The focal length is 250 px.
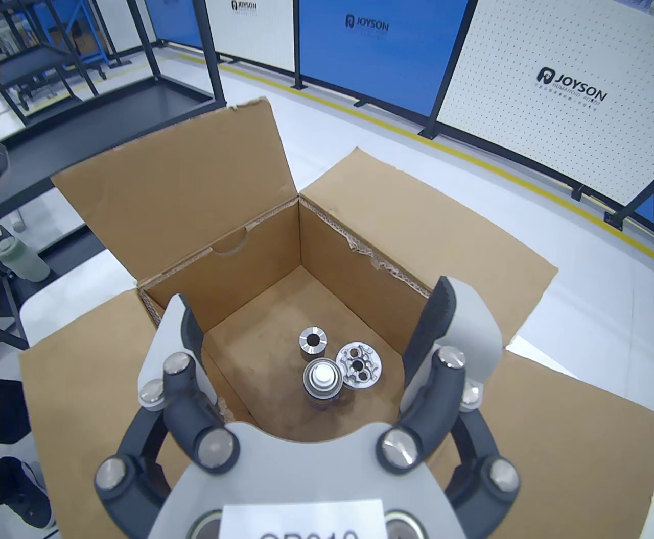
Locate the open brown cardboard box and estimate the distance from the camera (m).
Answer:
(169, 168), 0.231 m

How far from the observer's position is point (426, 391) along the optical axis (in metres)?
0.069

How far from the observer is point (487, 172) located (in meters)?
1.720

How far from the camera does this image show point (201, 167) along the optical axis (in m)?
0.249

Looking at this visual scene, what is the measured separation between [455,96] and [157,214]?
2299mm

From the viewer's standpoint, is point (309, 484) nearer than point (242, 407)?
Yes

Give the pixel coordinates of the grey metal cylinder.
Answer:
[320, 380]

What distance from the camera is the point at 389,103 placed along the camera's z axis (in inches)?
80.72

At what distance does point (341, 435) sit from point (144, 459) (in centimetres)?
30.2

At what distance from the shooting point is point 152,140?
0.217 metres

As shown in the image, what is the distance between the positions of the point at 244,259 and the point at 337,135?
189.2cm

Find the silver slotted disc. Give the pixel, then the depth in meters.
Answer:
(361, 367), 0.308 meters

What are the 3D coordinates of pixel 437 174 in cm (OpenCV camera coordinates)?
(84.4, -66.3, 168.4)

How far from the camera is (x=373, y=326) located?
38.8 cm

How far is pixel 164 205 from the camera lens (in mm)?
238

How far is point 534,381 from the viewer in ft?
0.653

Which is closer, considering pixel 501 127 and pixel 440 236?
pixel 440 236

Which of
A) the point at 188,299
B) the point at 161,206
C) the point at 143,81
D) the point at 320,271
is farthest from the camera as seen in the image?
the point at 143,81

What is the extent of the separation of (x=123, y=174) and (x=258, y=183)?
13.3cm

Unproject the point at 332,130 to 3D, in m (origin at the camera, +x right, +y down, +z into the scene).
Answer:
(0.123, -1.108, 1.934)
